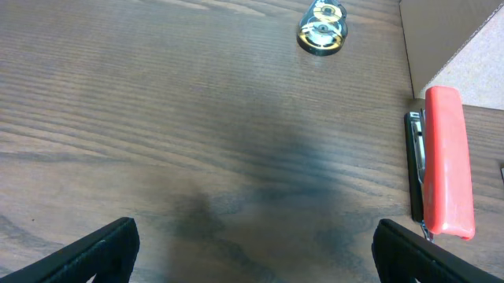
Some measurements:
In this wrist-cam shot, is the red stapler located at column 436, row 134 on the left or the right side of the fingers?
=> right
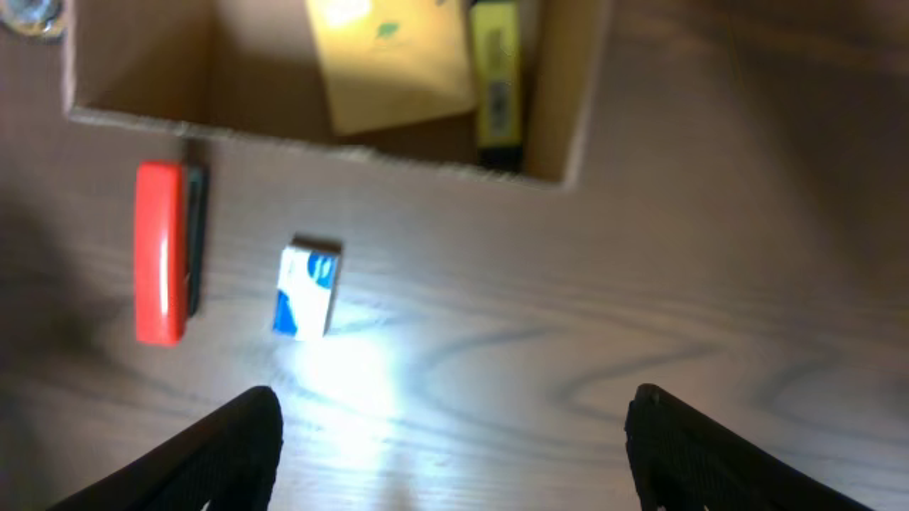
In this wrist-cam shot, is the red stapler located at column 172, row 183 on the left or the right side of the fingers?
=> left
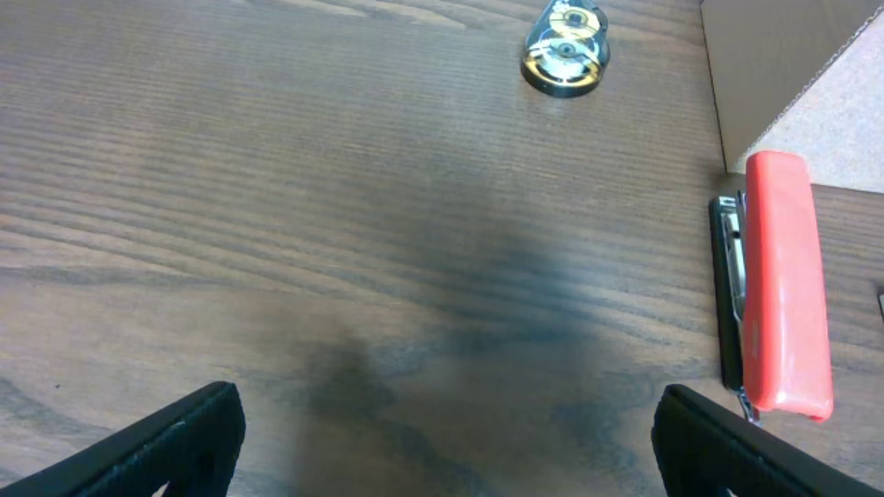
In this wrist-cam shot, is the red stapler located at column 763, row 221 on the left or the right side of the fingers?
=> right
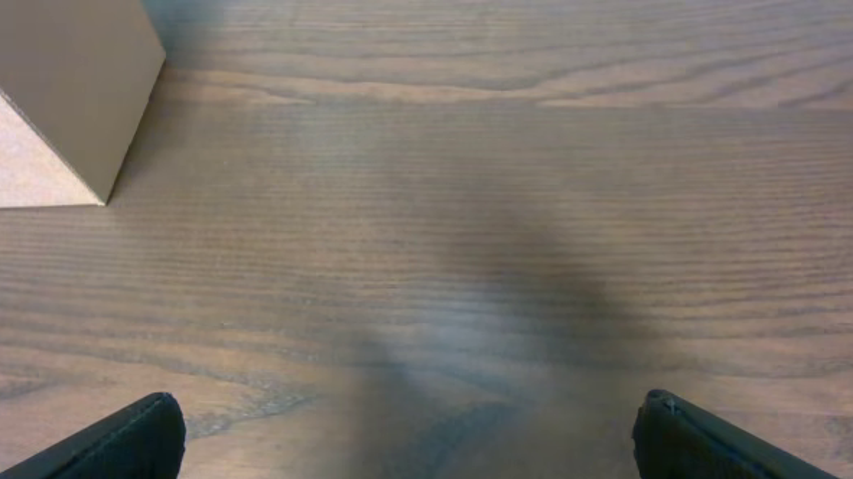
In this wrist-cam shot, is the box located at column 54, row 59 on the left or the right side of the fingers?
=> left
